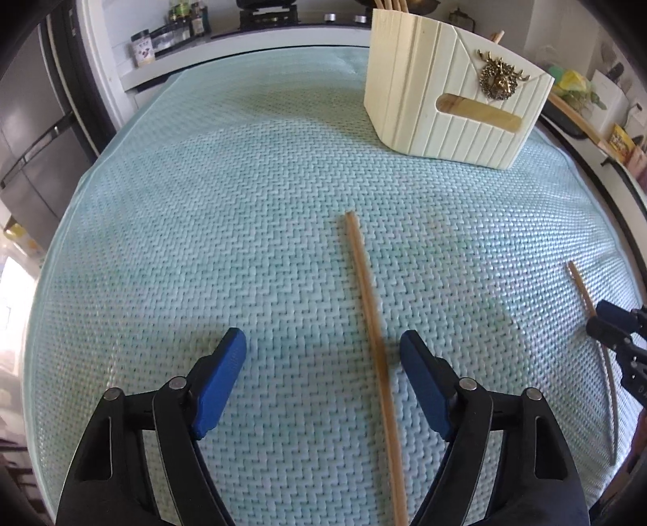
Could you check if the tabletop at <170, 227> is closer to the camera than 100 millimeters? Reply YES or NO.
NO
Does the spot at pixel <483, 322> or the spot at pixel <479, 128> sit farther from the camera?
spot at pixel <479, 128>
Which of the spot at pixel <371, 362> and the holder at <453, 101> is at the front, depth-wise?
spot at pixel <371, 362>
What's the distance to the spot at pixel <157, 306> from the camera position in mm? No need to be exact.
126
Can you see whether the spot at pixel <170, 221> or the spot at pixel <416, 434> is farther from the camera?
spot at pixel <170, 221>
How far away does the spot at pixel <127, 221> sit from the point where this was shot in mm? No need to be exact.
159
